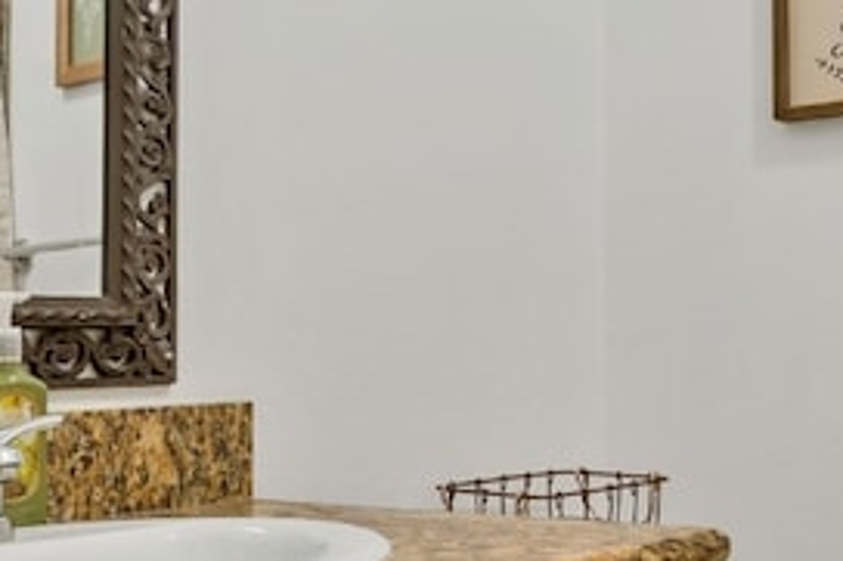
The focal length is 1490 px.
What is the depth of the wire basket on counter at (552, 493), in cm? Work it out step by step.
Endpoints: (438, 486), (663, 500)
True size ≈ 28.9 cm
Apparent size = √((663 - 438)² + (500 - 486)²) = 225 px
Depth = focal length × true size / apparent size = 1490 × 28.9 / 225 = 191.4 cm
